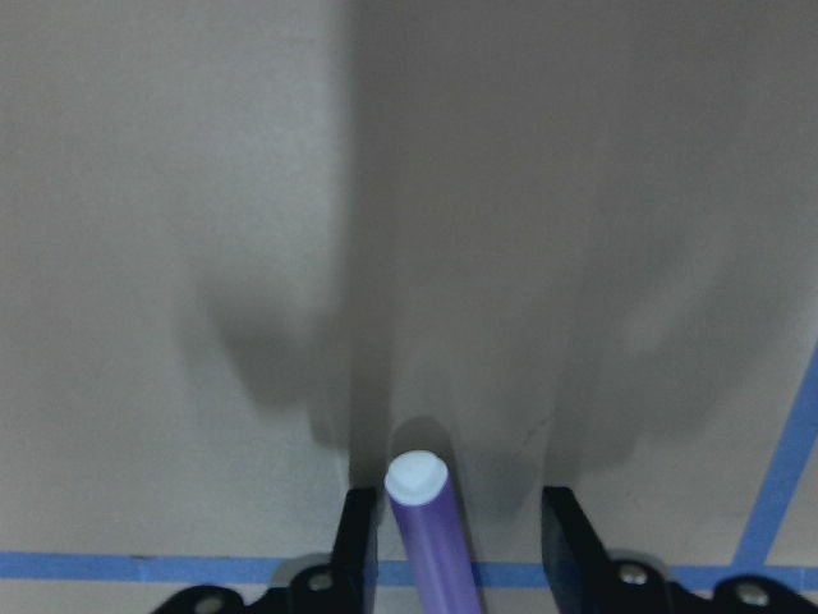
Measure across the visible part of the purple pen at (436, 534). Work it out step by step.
Physical span ≈ 1.5 cm
Endpoints: (404, 545), (462, 527)
Span in the image = √((462 - 404)² + (545 - 527)²) = 61 px
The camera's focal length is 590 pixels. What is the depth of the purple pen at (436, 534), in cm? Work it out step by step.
Depth = focal length · physical span / span in the image = 590 · 1.5 / 61 = 14.5 cm
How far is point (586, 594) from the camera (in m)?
0.118
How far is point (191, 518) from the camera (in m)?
0.156
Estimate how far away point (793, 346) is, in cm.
14.3
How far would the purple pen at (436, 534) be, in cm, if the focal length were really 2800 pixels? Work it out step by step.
Depth = focal length · physical span / span in the image = 2800 · 1.5 / 61 = 68.9 cm
